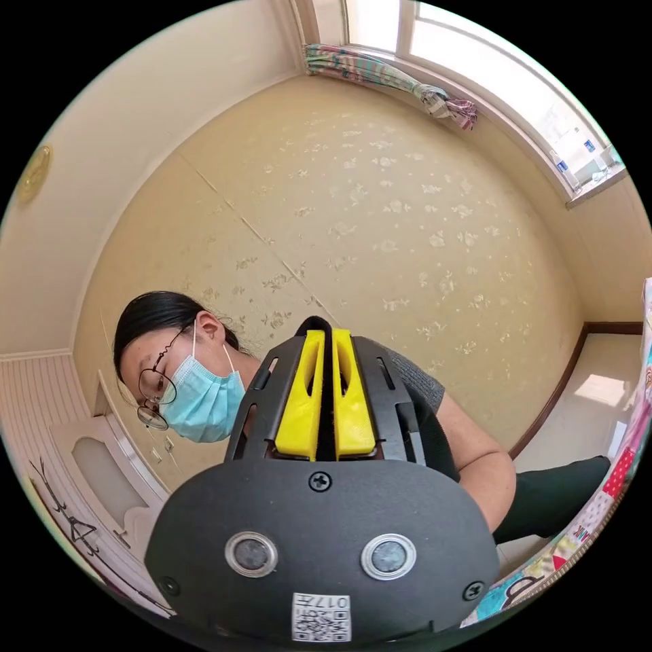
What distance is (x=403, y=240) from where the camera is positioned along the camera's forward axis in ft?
2.59

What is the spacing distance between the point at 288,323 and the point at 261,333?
0.463ft

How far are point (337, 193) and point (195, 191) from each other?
1.00 metres

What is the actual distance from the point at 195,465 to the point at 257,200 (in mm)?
1692

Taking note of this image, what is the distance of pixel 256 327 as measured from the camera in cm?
87.5

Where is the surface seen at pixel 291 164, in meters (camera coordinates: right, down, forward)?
(-0.221, -0.974, 0.833)

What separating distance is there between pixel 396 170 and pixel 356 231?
1.576ft

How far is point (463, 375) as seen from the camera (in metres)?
0.78

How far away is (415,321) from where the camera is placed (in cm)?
79.6

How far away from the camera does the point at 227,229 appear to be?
0.88 meters

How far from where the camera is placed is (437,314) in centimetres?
78.3

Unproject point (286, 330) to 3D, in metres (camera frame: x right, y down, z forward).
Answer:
(-0.193, -0.014, 0.859)

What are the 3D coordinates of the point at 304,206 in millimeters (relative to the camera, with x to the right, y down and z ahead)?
(-124, -637, 836)

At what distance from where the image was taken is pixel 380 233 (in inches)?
31.53

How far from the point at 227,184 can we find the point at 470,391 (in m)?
1.81

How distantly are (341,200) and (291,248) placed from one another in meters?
0.36

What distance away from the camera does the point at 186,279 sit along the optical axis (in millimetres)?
907

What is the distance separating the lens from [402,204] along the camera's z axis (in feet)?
2.56
